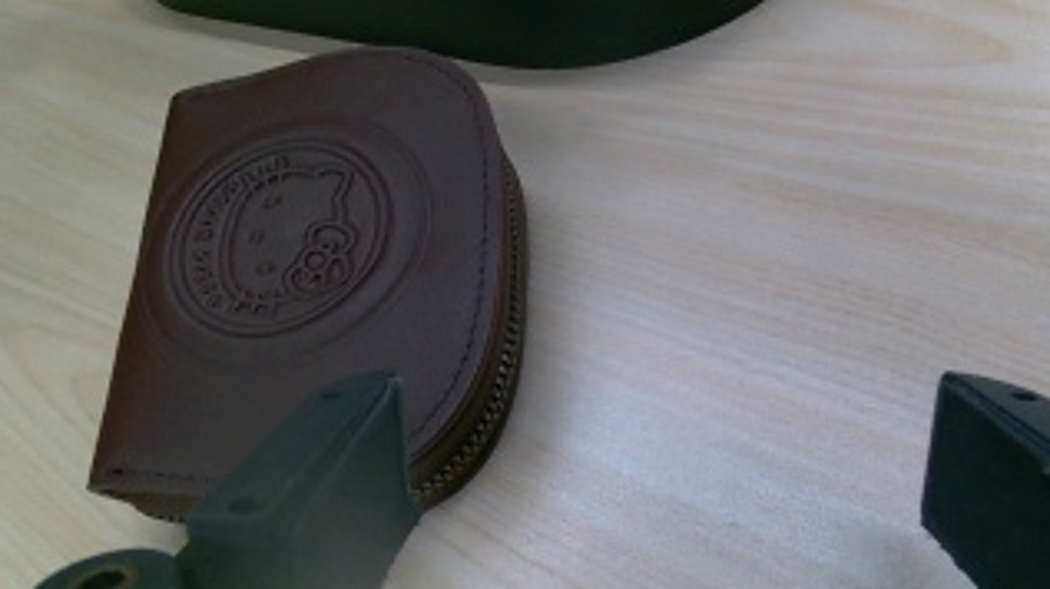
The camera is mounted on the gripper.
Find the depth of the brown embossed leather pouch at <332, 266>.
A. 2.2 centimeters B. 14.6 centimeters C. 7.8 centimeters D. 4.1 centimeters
B. 14.6 centimeters
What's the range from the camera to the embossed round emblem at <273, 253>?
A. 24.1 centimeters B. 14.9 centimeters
B. 14.9 centimeters
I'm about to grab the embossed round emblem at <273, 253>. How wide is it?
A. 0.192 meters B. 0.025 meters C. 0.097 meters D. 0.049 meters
D. 0.049 meters
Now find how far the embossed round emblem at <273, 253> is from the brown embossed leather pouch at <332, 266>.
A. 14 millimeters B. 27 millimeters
A. 14 millimeters
